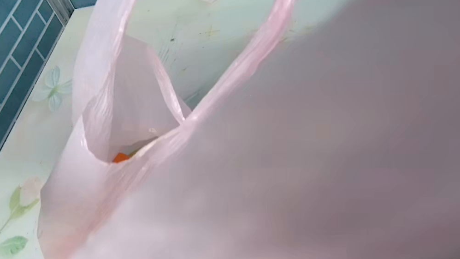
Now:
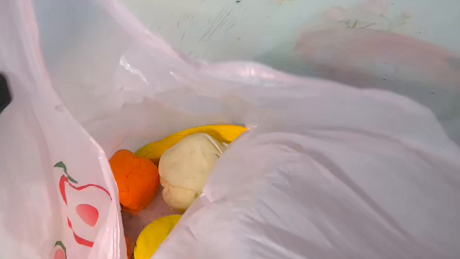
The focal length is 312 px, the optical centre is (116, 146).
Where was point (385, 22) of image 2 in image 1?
[295, 35]
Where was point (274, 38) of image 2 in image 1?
[213, 63]
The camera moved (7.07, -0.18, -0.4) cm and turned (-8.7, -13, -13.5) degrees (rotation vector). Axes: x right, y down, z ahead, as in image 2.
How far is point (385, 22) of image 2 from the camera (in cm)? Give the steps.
Same point in image 1: (295, 35)
Lens distortion: small, but non-square pixels can throw off triangulation
Depth by eye: about 33.9 cm
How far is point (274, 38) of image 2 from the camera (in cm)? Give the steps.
Same point in image 1: (213, 63)
Lens distortion: small, but non-square pixels can throw off triangulation
Depth by eye: about 39.9 cm
